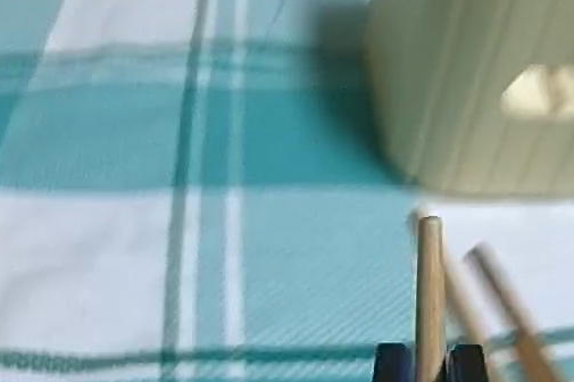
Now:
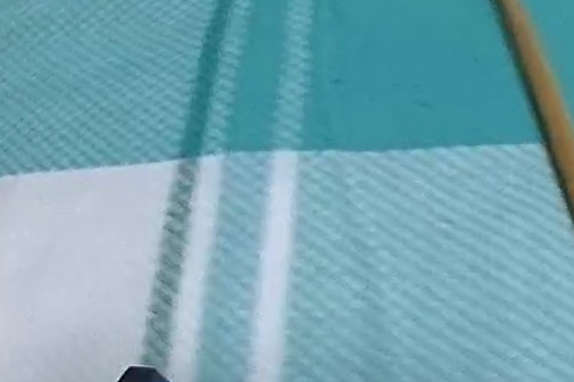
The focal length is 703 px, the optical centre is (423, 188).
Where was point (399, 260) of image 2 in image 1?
out of view
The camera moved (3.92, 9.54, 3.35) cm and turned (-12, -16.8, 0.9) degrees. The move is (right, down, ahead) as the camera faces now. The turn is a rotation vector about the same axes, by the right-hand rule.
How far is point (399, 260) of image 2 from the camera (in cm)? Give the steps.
Same point in image 1: out of view, so can't triangulate
Estimated depth ≈ 13.1 cm
